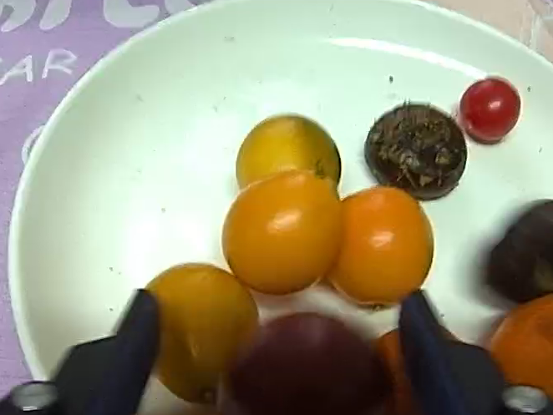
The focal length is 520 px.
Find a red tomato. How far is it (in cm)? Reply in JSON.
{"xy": [488, 109], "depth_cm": 21.4}
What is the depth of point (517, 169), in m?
0.218
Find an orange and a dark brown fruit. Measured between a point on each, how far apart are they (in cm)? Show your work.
Orange: pixel (284, 226), depth: about 14.0 cm
Dark brown fruit: pixel (413, 144), depth: about 19.7 cm
Difference in the image plane: about 5.7 cm
Depth difference = 19.7 - 14.0 = 5.7 cm
Distance = sqrt(difference in the image plane^2 + depth difference^2) = sqrt(5.7^2 + 5.7^2) = 8.1 cm
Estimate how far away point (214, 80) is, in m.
0.232
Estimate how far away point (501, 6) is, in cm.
28.3
